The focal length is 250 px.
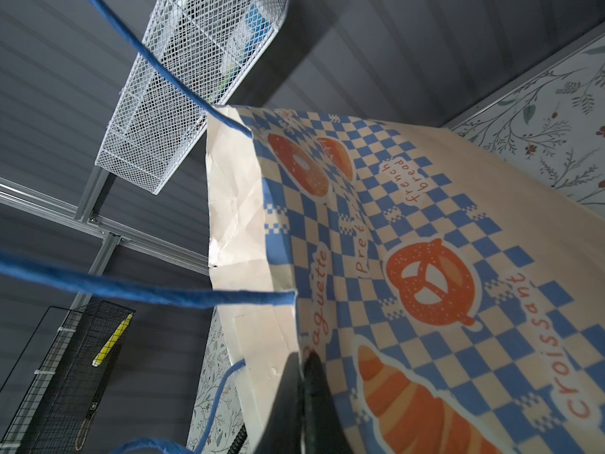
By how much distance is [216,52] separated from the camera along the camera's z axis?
34.3cm

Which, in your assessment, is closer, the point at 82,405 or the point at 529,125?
the point at 529,125

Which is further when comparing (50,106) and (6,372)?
(6,372)

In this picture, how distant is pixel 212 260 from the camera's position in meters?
0.20

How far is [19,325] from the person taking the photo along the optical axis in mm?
613

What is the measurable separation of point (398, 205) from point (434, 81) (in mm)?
391

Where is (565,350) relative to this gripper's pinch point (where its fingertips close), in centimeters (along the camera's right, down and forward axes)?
(11.5, 0.2, 1.6)

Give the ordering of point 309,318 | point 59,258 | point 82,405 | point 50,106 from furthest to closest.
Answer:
point 59,258, point 82,405, point 50,106, point 309,318

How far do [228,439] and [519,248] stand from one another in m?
0.71

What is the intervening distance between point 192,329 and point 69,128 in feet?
2.12

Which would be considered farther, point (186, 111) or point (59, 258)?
point (59, 258)

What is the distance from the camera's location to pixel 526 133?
37.2cm

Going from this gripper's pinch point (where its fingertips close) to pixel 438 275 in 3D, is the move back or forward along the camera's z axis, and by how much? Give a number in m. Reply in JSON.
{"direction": "forward", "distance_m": 0.043}

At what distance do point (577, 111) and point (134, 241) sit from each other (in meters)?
1.06

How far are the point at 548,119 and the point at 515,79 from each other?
0.343 feet

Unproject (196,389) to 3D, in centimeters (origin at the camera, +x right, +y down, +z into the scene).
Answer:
(-34.1, 48.7, 83.1)

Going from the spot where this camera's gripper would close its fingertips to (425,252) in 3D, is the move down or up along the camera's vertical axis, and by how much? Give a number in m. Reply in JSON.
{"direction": "up", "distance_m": 0.034}

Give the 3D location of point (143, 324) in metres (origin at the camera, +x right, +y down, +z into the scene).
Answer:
(-0.491, 0.280, 0.794)

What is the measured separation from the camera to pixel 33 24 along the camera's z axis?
1.259ft

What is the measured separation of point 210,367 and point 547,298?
2.798 feet

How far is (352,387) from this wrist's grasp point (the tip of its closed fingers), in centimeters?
2.3

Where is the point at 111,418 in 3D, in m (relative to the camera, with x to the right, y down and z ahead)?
(-0.494, 0.465, 0.672)

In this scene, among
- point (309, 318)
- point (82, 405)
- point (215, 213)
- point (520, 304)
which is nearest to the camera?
point (309, 318)

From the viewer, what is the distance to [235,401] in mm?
636

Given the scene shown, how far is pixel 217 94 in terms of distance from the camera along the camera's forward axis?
1.150ft

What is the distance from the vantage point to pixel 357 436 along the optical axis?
0.09 meters

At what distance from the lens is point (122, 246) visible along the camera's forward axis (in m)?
0.83
